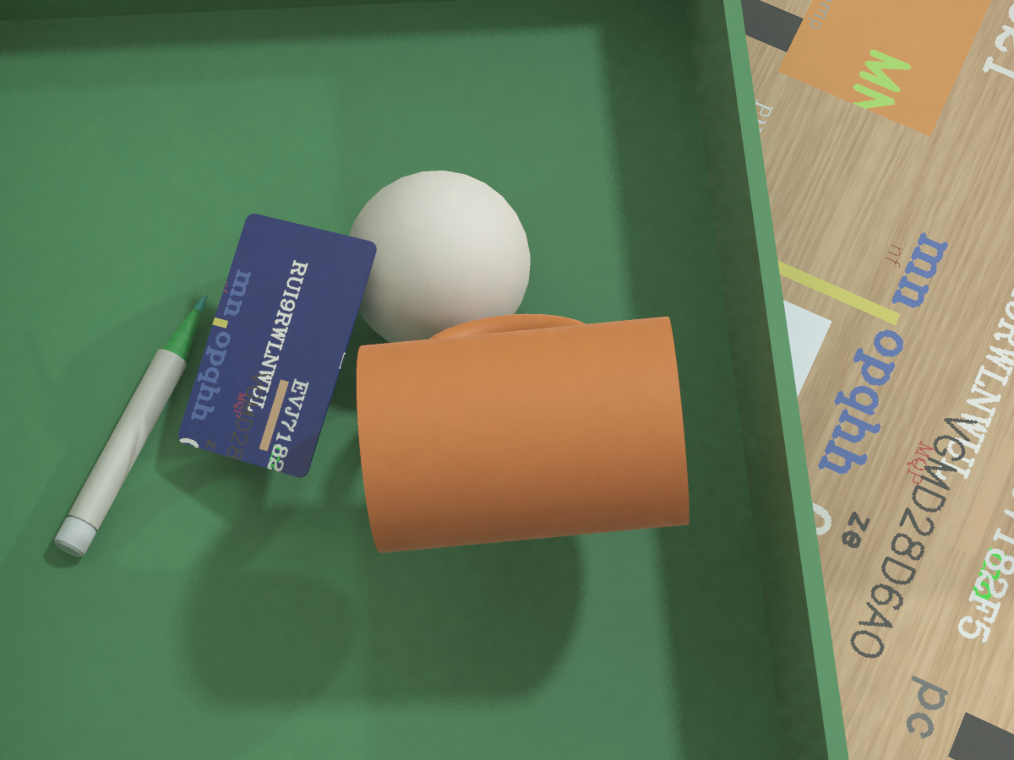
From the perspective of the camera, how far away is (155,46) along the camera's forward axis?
0.826 m

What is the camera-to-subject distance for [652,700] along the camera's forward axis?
2.413ft

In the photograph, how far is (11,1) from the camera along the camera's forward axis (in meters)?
0.816

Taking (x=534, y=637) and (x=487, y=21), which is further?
(x=487, y=21)

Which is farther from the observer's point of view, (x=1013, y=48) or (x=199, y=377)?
(x=1013, y=48)

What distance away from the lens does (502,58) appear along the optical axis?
83.1 cm

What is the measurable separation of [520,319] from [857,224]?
0.159 m

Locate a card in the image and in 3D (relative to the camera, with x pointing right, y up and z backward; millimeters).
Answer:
[277,344], at (-81, 13, -740)

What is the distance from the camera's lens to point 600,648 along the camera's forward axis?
0.742 metres

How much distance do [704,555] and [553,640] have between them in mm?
63

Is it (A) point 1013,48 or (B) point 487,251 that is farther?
(A) point 1013,48

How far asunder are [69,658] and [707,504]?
9.17 inches

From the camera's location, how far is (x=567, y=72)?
2.724ft

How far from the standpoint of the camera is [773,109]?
32.73 inches

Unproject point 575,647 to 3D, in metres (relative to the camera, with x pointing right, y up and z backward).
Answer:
(0.024, -0.094, -0.741)

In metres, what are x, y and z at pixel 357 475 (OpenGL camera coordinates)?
(-0.054, -0.035, -0.762)

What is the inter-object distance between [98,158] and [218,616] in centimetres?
18.9

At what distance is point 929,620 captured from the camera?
75.4 cm

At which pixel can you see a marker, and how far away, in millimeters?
[128, 439], 751 millimeters
